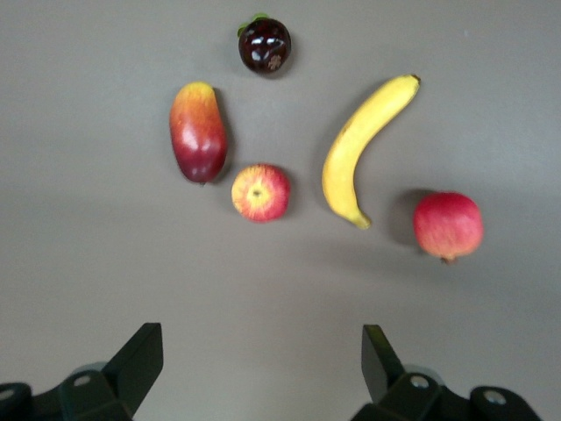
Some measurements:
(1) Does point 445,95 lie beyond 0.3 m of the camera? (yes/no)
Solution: yes
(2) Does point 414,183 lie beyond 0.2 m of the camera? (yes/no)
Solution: yes
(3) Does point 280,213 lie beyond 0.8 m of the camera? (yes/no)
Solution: no
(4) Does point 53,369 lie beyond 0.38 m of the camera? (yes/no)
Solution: yes
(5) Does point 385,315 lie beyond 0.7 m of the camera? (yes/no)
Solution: no
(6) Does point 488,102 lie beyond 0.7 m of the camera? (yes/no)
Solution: no
